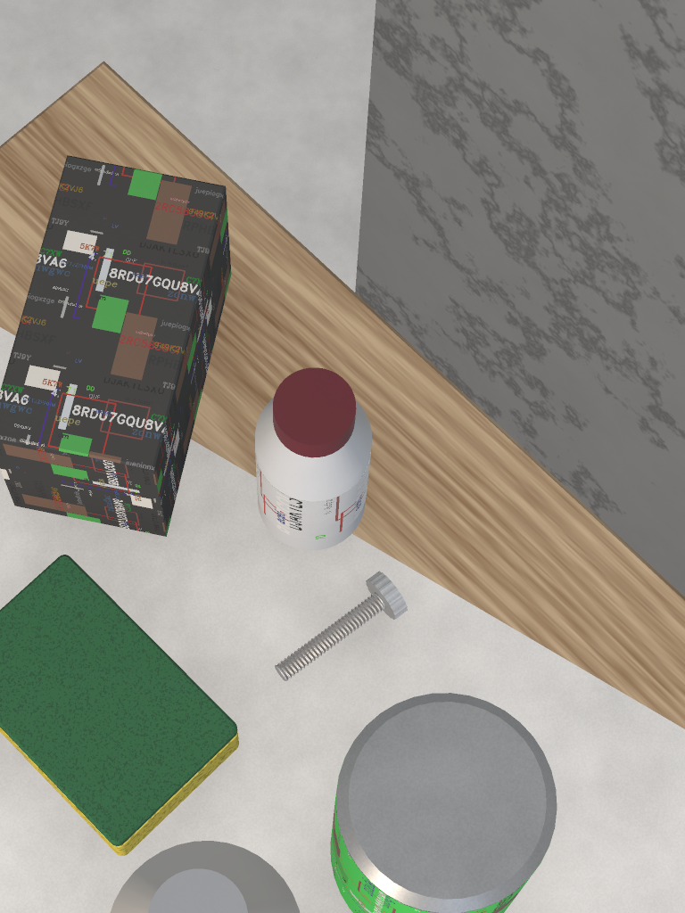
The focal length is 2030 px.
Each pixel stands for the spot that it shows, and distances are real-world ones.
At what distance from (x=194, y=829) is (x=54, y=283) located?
0.21 m

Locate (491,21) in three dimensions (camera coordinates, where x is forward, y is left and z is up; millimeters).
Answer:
(1027, -75, 219)

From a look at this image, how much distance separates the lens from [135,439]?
2.455 feet

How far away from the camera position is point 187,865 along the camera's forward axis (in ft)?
2.11

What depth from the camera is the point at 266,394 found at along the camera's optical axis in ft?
2.77

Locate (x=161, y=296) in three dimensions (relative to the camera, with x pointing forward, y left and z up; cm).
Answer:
(76.8, 6.8, 6.0)

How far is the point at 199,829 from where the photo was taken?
0.78m

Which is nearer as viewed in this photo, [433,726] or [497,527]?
[433,726]

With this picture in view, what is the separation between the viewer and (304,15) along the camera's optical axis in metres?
1.92

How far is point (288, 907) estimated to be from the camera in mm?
651

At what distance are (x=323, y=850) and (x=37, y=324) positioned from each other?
22.8 centimetres

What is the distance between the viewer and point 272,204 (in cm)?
185.3

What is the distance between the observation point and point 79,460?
29.61 inches

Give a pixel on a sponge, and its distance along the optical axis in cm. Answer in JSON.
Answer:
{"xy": [103, 707], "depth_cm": 76.5}

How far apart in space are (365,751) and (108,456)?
15.1 centimetres

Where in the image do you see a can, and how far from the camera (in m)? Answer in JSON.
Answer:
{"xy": [441, 809], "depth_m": 0.675}

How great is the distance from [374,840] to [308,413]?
0.15 meters

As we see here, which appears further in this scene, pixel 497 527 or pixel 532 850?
pixel 497 527

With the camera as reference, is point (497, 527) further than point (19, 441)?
Yes
